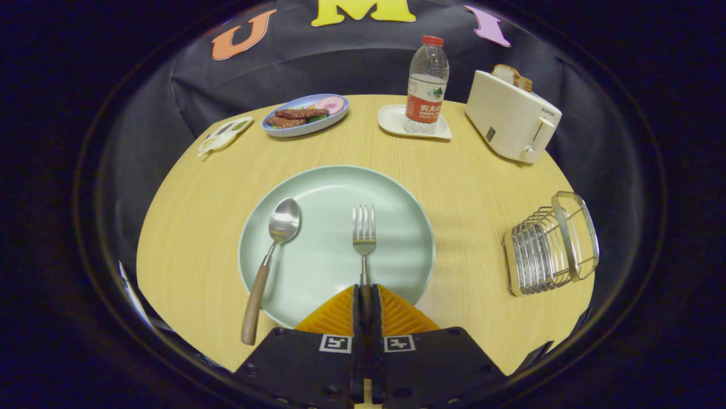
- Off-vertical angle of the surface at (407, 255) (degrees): 76
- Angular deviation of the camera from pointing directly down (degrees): 32
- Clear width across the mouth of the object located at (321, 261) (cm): 19.4
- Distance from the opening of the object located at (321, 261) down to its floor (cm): 2.2
